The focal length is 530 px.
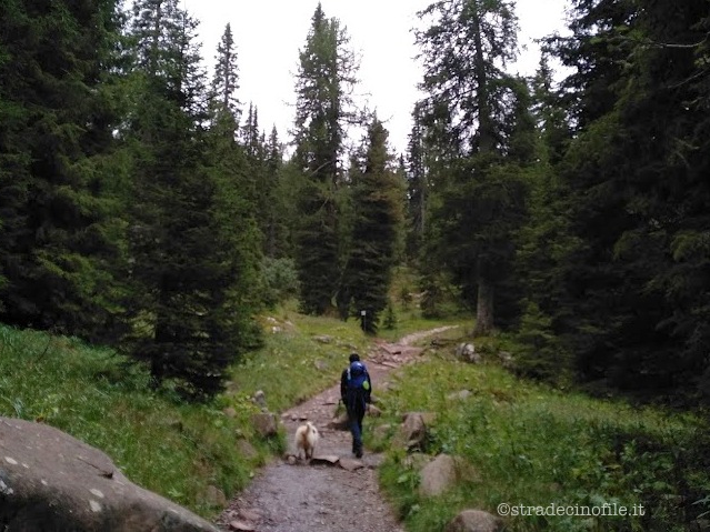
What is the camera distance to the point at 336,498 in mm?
8960

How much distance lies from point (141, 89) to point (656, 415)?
1540 cm

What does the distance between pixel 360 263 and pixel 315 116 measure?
1109cm

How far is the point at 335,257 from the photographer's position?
33841mm

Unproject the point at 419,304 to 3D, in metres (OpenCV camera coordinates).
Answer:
(5.62, 3.39, 46.23)

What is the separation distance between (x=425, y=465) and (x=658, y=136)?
20.8 feet

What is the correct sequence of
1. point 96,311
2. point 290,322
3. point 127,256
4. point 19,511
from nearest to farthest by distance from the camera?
point 19,511, point 127,256, point 96,311, point 290,322

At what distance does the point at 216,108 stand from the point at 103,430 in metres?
7.54

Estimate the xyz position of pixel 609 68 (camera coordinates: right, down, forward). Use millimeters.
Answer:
(7278, -5656, 15187)

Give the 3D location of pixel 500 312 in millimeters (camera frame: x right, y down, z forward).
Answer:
(7967, 2554, 29047)

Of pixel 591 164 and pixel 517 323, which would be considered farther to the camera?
pixel 517 323

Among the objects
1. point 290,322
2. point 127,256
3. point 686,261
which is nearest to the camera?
point 686,261

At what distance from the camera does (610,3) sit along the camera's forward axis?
48.9 ft

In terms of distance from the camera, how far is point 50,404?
6785 millimetres

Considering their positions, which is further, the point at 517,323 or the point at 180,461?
the point at 517,323

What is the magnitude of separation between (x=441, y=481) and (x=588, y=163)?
306 inches

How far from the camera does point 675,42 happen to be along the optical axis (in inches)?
280

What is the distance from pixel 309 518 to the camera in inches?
312

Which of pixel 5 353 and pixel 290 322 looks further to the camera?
pixel 290 322

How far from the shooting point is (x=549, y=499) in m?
6.25

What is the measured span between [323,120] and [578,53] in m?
21.1

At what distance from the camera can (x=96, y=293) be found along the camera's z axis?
15305 mm

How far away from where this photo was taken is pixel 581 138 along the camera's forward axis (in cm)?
1167
